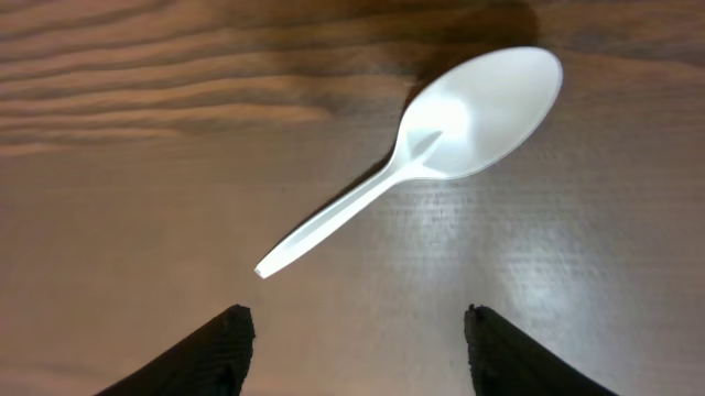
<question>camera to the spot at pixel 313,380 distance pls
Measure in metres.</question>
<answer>approx. 0.228 metres</answer>
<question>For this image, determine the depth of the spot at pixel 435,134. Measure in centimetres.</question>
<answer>approx. 13.9 centimetres</answer>
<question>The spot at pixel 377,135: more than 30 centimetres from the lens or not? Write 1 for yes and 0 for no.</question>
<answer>0</answer>
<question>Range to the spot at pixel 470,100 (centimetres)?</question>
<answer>approx. 13.1 centimetres</answer>
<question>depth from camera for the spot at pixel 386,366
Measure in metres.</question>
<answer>approx. 0.209 metres</answer>
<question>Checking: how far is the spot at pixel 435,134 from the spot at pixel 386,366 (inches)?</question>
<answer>approx. 5.6 inches</answer>
